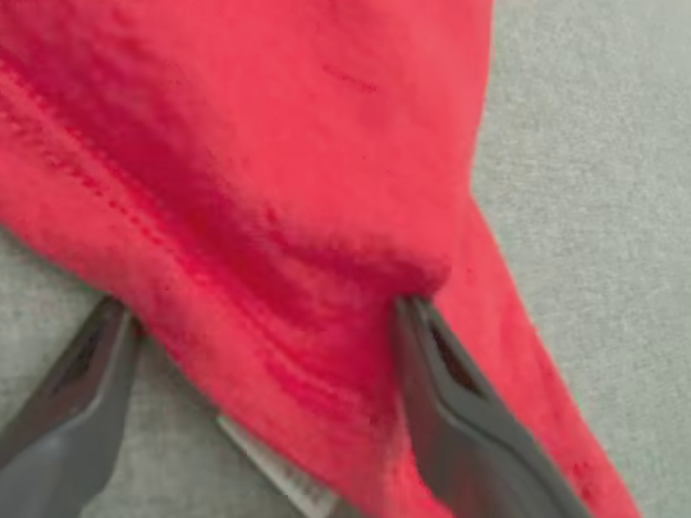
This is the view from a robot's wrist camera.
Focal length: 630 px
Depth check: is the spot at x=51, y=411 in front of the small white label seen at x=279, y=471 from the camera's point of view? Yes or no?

yes

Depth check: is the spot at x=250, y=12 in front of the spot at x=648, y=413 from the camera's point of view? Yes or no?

yes

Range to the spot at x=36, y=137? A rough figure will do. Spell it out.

eight centimetres

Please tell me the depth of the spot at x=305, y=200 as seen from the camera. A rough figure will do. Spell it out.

ten centimetres

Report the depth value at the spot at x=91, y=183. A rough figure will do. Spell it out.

nine centimetres

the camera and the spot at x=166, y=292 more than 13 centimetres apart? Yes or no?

no

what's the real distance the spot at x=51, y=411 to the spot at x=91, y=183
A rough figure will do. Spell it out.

three centimetres

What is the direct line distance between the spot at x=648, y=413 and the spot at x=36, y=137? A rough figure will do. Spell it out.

nineteen centimetres

